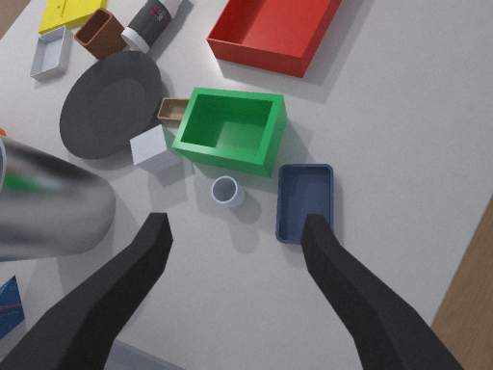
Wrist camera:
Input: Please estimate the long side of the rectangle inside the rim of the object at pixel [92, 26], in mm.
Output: about 66 mm
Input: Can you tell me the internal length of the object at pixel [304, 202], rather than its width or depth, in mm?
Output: about 83 mm
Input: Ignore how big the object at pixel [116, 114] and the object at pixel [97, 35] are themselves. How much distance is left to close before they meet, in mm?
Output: about 10 mm
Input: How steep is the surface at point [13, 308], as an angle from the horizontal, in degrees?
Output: about 90°
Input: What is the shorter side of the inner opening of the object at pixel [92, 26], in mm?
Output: about 43 mm
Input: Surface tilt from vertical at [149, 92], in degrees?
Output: about 68°
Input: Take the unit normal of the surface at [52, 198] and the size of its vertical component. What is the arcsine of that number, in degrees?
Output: about 2°
